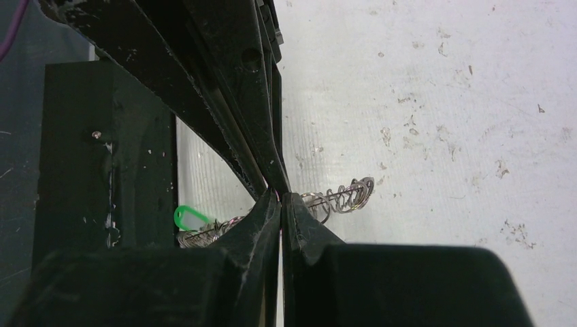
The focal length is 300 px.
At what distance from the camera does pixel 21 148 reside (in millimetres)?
301

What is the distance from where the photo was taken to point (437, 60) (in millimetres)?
351

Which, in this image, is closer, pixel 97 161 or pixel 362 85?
pixel 97 161

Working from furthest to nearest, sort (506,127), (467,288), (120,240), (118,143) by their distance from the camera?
1. (506,127)
2. (118,143)
3. (120,240)
4. (467,288)

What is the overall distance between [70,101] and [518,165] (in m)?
0.49

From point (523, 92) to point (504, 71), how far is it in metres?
0.03

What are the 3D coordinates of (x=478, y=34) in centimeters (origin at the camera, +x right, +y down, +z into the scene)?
(23.9, -15.9, 36.2)

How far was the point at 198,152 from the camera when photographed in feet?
1.02

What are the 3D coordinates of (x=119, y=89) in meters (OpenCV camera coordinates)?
(-0.181, -0.080, 0.318)

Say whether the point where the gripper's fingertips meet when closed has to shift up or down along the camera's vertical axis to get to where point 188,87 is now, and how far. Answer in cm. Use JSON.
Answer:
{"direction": "up", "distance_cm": 4.7}

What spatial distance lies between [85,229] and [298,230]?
0.28 m

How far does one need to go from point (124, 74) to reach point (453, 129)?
371mm

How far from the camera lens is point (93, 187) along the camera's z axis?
0.29 metres

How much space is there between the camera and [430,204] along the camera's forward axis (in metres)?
0.31

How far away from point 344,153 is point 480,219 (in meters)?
0.16

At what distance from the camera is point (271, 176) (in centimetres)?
14.3

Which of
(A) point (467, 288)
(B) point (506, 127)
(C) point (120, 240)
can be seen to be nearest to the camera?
(A) point (467, 288)

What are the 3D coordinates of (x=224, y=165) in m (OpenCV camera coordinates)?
(-0.065, 0.002, 0.309)

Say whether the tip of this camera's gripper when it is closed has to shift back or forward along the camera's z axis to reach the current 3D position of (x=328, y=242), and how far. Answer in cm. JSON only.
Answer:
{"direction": "back", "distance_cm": 6.7}

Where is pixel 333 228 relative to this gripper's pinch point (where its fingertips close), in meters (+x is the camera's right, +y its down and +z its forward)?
(0.051, 0.048, 0.150)

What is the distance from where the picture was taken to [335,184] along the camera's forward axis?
310mm

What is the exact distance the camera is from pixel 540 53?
36.0cm

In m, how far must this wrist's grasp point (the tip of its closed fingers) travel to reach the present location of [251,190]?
0.01

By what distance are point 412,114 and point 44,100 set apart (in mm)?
402

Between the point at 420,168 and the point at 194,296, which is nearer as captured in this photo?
the point at 194,296

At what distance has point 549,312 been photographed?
292mm

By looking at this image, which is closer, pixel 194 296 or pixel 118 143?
pixel 194 296
